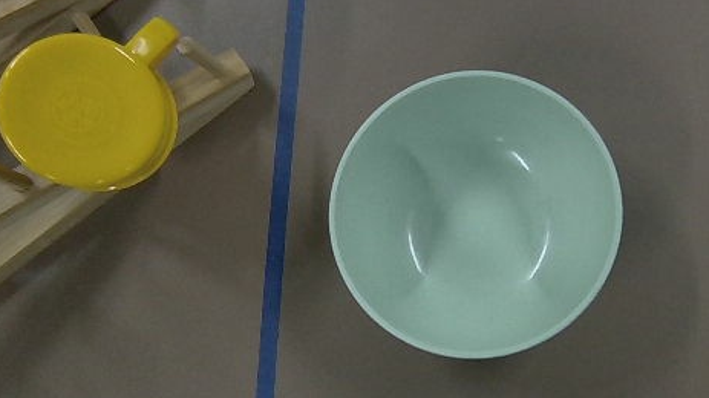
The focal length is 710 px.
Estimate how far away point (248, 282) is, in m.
0.389
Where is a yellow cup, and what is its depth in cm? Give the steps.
Position in the image: (86, 109)
Edge pixels: (87, 35), (87, 189)
Span in the image = 189 - 35 = 154 px
Actual span ≈ 6.5 cm
Depth = focal length * actual span / span in the image = 710 * 6.5 / 154 = 30.0 cm
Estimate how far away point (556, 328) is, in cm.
31.2
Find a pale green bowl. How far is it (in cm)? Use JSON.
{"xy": [478, 204], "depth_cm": 37.4}
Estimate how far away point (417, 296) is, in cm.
35.7
